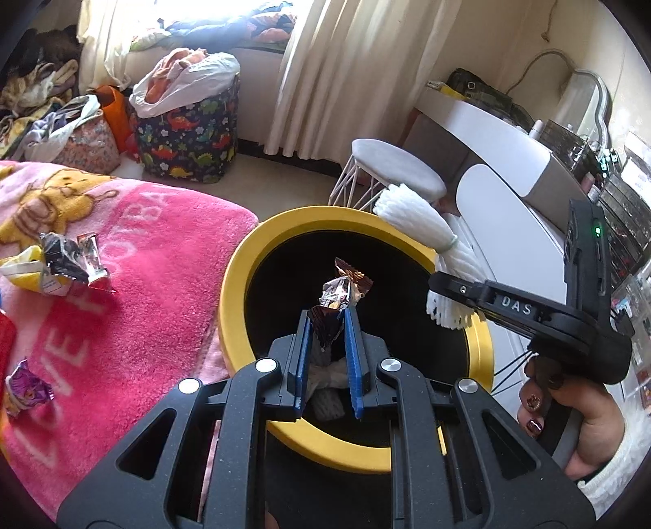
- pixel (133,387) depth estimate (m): 0.119
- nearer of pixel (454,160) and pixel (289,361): pixel (289,361)
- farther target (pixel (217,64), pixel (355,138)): pixel (355,138)
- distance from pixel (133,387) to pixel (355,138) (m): 1.337
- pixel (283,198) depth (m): 1.167
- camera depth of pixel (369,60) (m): 0.902
